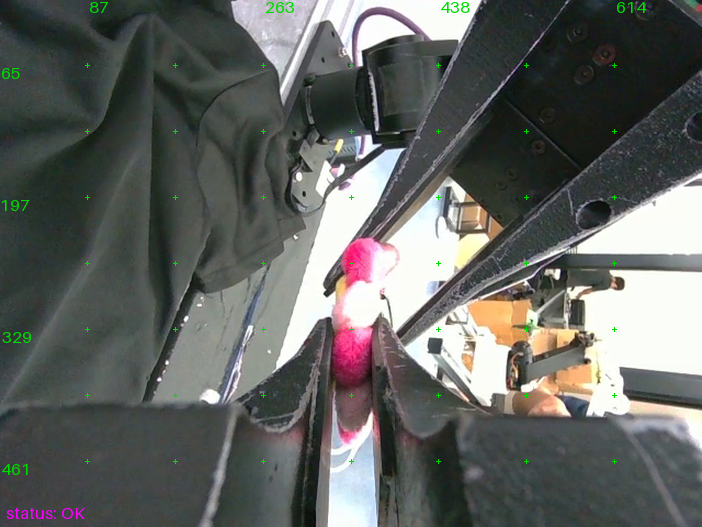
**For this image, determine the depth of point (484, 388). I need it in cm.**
96.4 cm

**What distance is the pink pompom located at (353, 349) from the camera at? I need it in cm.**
10.6 cm

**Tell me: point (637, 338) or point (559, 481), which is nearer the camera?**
point (559, 481)

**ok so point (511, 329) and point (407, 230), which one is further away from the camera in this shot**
point (511, 329)

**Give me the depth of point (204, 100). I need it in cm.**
31.2 cm

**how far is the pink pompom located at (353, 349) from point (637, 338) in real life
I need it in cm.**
417.5 cm

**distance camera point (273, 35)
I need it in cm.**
38.4 cm

